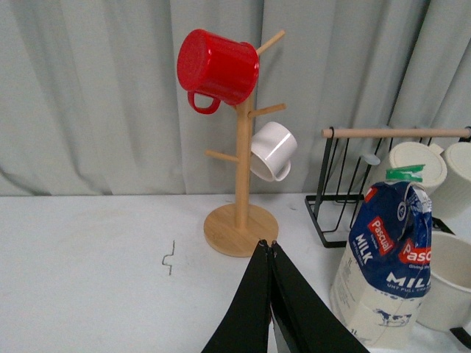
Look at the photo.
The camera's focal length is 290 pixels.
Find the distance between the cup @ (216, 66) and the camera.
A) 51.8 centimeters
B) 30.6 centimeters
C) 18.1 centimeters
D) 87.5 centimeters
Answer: B) 30.6 centimeters
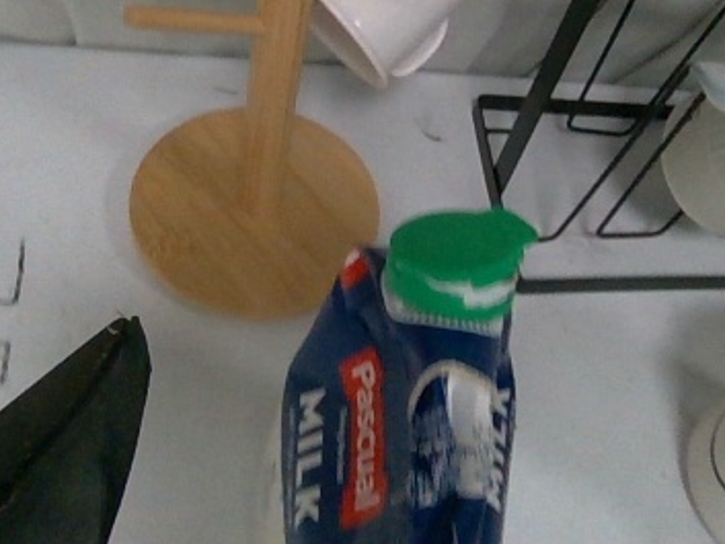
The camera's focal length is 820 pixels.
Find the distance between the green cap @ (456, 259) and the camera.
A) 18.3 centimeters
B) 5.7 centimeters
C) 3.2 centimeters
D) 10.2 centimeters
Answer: A) 18.3 centimeters
